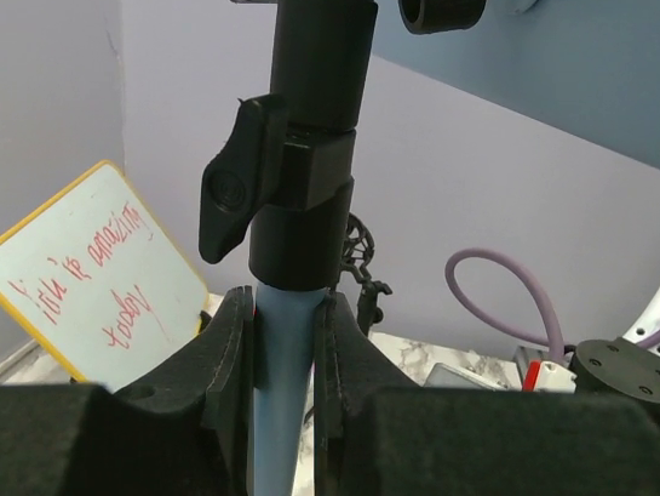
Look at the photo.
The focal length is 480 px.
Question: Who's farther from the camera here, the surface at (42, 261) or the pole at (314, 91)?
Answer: surface at (42, 261)

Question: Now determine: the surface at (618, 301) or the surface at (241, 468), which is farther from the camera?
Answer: surface at (618, 301)

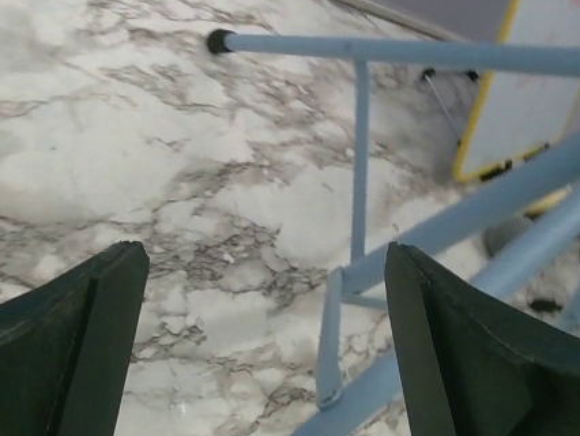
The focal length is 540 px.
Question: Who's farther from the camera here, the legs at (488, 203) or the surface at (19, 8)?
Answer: surface at (19, 8)

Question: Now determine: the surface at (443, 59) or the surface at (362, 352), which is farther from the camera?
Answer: surface at (362, 352)

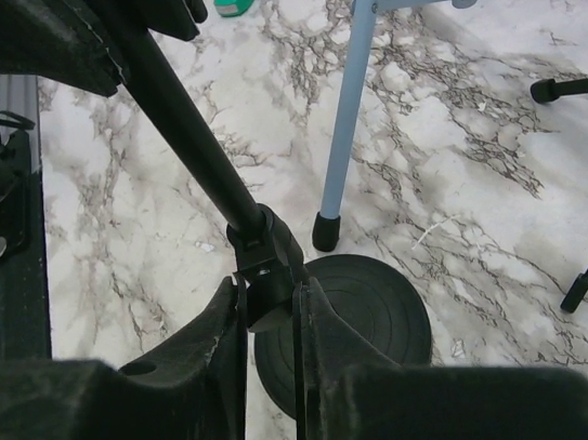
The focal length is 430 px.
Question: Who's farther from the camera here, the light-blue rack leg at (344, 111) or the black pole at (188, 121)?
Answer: light-blue rack leg

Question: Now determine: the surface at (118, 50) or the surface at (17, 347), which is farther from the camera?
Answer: surface at (17, 347)

